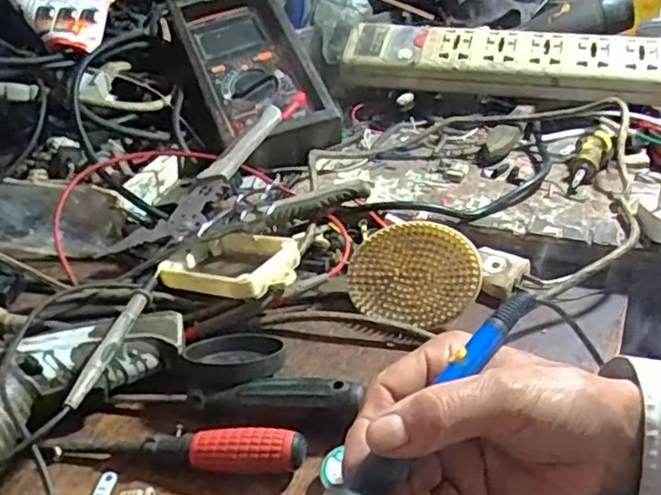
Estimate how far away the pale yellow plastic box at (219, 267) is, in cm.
46.9
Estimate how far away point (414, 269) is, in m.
0.453
